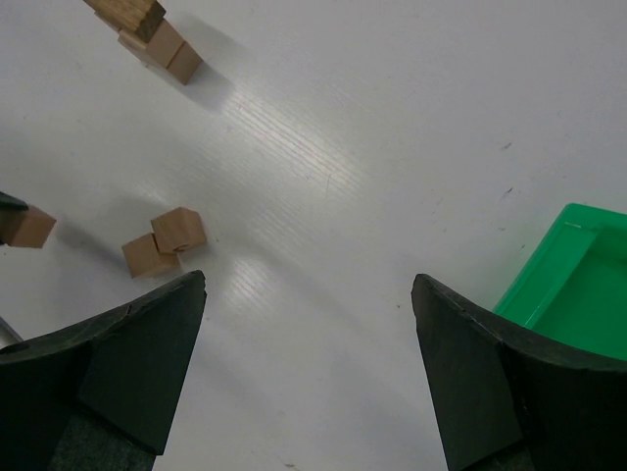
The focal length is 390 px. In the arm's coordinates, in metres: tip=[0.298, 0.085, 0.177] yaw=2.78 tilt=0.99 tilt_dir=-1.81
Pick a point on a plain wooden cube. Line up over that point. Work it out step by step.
Plain wooden cube: pixel (26, 230)
Going straight down, the gripper lands at: (354, 277)
Offset right in the picture ≈ -0.269 m
Offset up in the picture ≈ 0.038 m
Picture right, in the arm's axes = (cos(yaw), sin(yaw)) = (cos(2.78), sin(2.78)) = (-0.935, 0.354)
Picture up, in the arm's axes = (-sin(yaw), cos(yaw)) = (-0.354, -0.935)
Move = offset right × picture right + offset up × picture up = -0.269 × (-0.935, 0.354) + 0.038 × (-0.354, -0.935) = (0.238, -0.131) m
Goal = tip + move = (0.298, 0.085) + (0.238, -0.131) = (0.536, -0.046) m
Length of the move = √(0.238² + (-0.131)²) = 0.272 m
Already lined up (within 0.02 m)? 0.272 ≥ 0.02, so no
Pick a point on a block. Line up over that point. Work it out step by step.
Block: pixel (179, 233)
Going straight down, the gripper lands at: (354, 277)
Offset right in the picture ≈ -0.139 m
Offset up in the picture ≈ 0.036 m
Picture right, in the arm's axes = (cos(yaw), sin(yaw)) = (cos(2.78), sin(2.78)) = (-0.935, 0.354)
Picture up, in the arm's axes = (-sin(yaw), cos(yaw)) = (-0.354, -0.935)
Move = offset right × picture right + offset up × picture up = -0.139 × (-0.935, 0.354) + 0.036 × (-0.354, -0.935) = (0.117, -0.083) m
Goal = tip + move = (0.298, 0.085) + (0.117, -0.083) = (0.415, 0.002) m
Length of the move = √(0.117² + (-0.083)²) = 0.143 m
Already lined up (within 0.02 m)? 0.143 ≥ 0.02, so no
